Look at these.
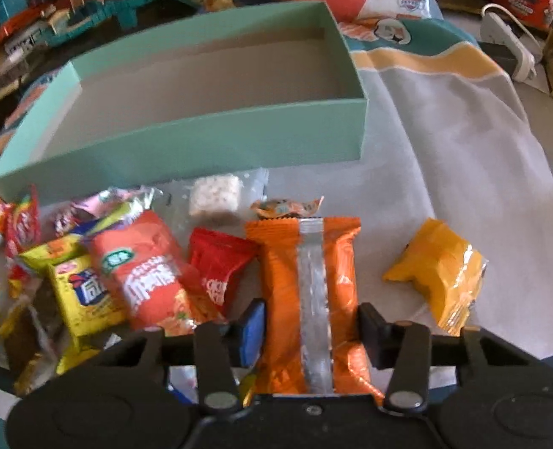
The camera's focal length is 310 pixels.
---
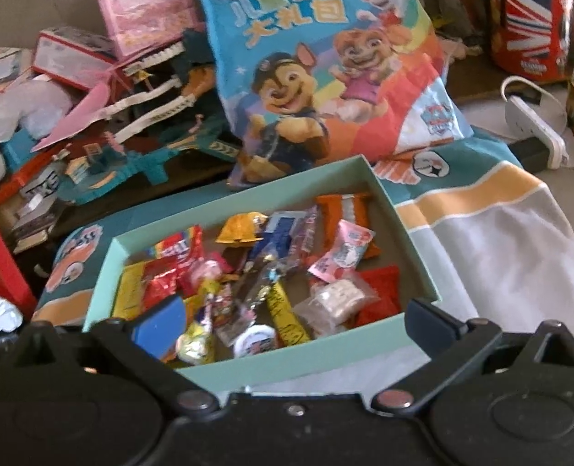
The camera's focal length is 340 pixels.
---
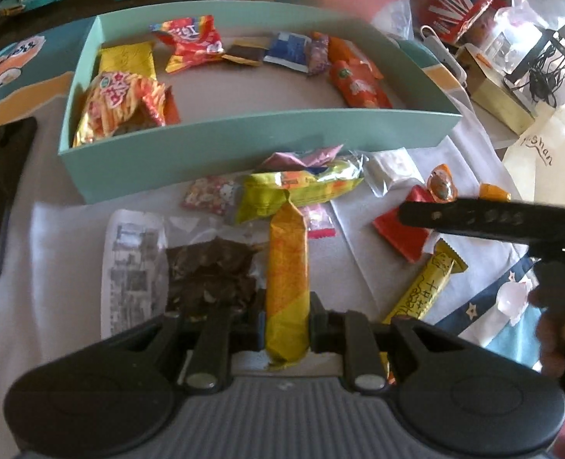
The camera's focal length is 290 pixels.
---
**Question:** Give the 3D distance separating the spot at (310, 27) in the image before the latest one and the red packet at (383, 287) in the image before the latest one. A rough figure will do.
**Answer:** ~45 cm.

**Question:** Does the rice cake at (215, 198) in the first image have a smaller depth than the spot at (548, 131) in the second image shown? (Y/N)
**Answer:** Y.

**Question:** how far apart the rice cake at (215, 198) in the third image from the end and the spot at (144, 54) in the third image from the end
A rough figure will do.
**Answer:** ~31 cm.

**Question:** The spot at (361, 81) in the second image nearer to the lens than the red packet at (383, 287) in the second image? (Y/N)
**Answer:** N.

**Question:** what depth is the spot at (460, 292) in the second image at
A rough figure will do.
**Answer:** ~31 cm.

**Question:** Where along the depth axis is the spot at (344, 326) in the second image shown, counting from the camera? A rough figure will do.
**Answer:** ~30 cm.

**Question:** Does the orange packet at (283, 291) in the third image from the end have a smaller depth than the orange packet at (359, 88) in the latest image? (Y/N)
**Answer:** Y.

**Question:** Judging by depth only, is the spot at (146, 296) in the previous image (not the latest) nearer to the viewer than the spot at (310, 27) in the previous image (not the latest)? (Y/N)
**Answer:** Y.

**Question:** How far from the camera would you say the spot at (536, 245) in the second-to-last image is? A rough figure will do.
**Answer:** ~30 cm.

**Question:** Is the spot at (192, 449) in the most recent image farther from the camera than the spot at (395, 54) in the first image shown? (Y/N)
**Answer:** N.

